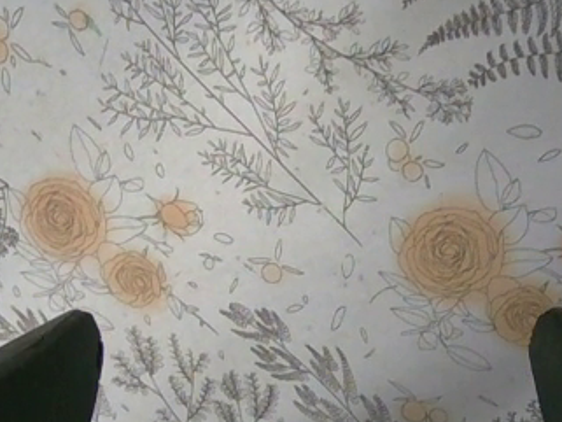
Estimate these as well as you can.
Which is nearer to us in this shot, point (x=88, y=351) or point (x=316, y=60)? Point (x=88, y=351).
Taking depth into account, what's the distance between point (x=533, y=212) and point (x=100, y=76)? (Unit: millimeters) 186 millimeters.
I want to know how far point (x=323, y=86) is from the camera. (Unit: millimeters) 302 millimeters.
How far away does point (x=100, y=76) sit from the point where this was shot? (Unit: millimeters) 321 millimeters.
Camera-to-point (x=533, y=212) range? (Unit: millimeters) 297 millimeters.
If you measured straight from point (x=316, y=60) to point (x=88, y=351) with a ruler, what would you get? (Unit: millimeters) 185 millimeters.
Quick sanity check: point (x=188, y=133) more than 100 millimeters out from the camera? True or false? True.
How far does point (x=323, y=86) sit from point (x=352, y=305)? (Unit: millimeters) 95 millimeters.
